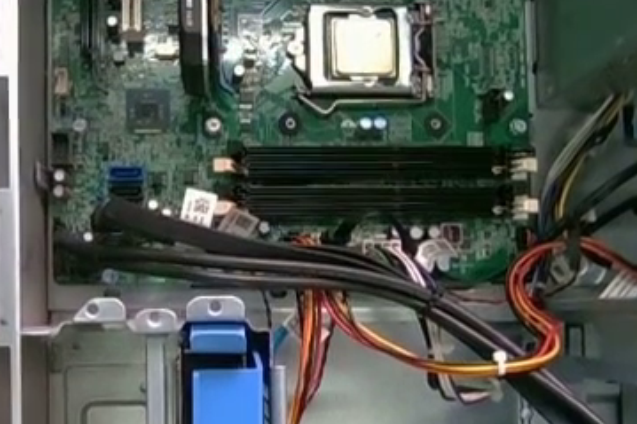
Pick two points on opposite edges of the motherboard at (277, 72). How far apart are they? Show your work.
Actual span: about 24.4 cm
Opposite edges: (48, 72), (526, 72)
Span in the image = 526 - 48 = 478 px
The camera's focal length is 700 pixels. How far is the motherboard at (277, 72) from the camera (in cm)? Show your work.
Depth = focal length * actual span / span in the image = 700 * 24.4 / 478 = 35.7 cm
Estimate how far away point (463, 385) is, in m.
0.33
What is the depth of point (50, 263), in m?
0.35
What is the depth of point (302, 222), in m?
0.35
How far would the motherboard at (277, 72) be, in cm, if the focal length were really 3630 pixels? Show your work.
Depth = focal length * actual span / span in the image = 3630 * 24.4 / 478 = 185.3 cm
